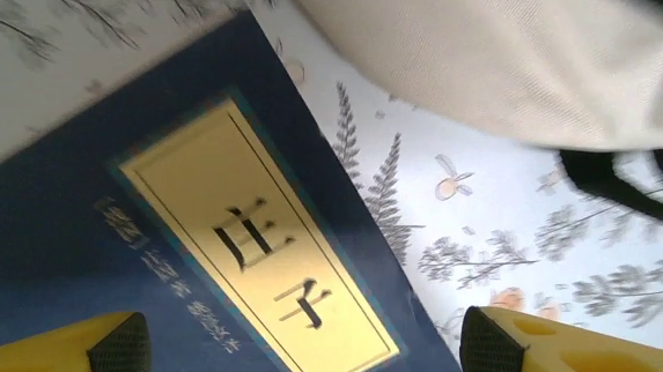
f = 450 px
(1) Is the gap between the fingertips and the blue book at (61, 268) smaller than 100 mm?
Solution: yes
